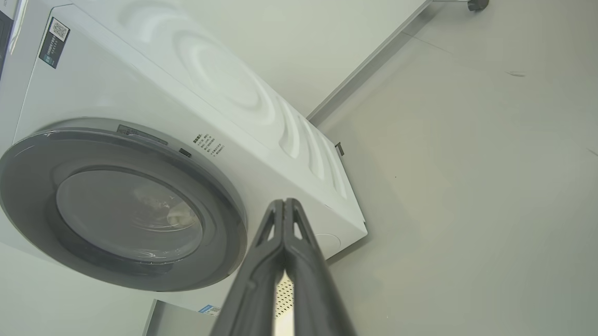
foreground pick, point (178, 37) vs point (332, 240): point (178, 37)
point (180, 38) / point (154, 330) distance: 1415 mm
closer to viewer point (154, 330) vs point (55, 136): point (55, 136)
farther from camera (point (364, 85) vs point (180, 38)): point (364, 85)
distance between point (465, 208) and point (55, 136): 697 mm
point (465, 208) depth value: 506 mm
